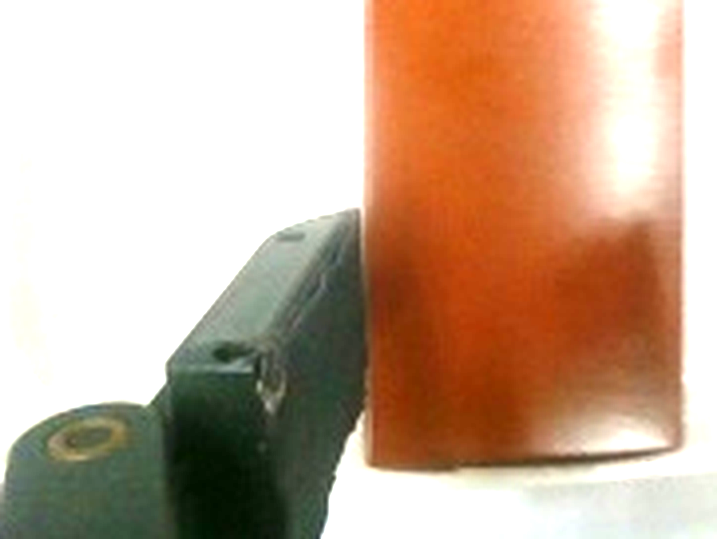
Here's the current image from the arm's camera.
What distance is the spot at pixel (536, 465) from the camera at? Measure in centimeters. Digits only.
12.5
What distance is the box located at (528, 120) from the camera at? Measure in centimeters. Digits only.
12.0
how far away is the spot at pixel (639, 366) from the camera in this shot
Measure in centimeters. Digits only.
12.3
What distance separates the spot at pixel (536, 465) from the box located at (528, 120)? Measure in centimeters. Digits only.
5.0
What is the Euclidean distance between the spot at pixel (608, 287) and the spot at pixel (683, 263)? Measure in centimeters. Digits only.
1.2
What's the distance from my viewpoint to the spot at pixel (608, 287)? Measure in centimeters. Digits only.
12.2
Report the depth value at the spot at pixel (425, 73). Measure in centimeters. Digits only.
11.9
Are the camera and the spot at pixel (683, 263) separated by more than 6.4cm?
Yes.
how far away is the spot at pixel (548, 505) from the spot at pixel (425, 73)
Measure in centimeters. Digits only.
10.6
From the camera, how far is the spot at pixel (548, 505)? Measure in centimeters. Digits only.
18.3
